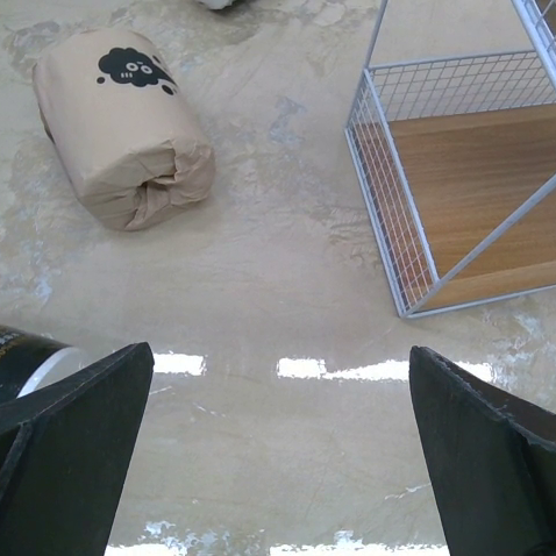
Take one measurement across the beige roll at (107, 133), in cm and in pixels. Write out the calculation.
True size ≈ 9.7 cm
Edge pixels: (60, 158), (180, 95)
Size in the image = √((180 - 60)² + (158 - 95)²) = 136 px
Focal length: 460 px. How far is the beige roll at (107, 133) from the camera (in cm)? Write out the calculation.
Distance from the camera = focal length · true size / size in the image = 460 · 9.7 / 136 = 32.8 cm
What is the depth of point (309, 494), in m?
0.34
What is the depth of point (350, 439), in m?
0.35
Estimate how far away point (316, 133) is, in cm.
44.1
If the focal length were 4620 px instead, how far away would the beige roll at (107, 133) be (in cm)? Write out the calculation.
Distance from the camera = focal length · true size / size in the image = 4620 · 9.7 / 136 = 329.5 cm
